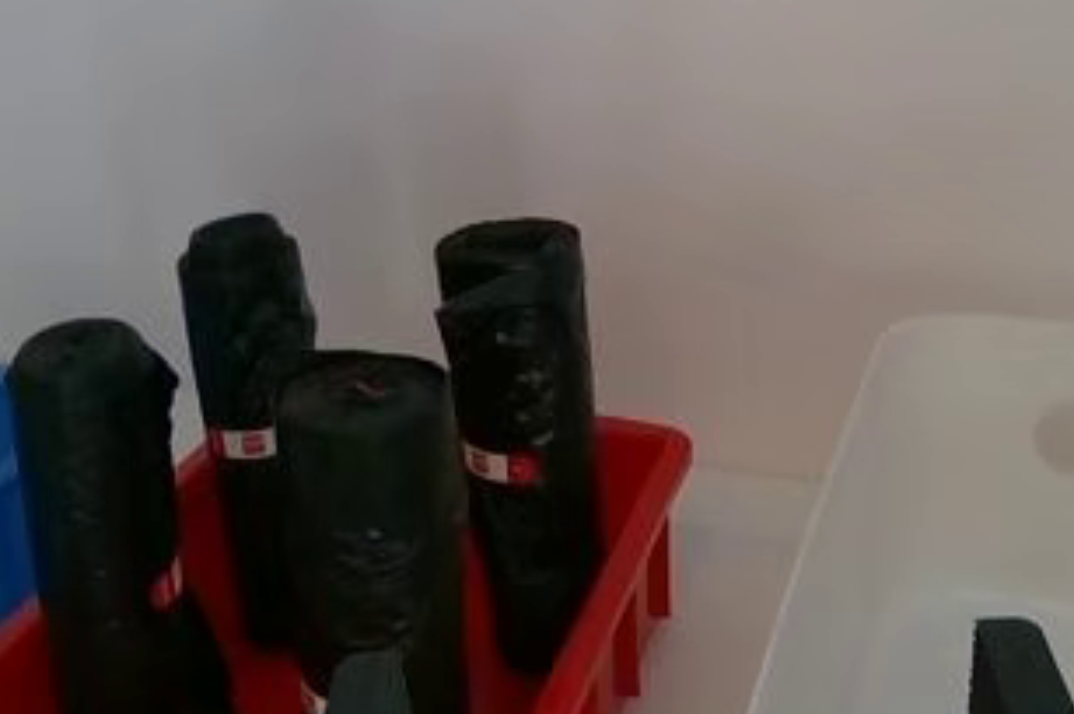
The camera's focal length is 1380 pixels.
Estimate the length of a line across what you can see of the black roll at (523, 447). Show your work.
Physical span ≈ 15.8 cm
Edges: (504, 220), (543, 670)
Span in pixels = √((543 - 504)² + (670 - 220)²) = 452 px
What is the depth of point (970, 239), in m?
0.554
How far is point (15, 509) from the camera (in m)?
0.498
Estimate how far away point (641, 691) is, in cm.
48.2
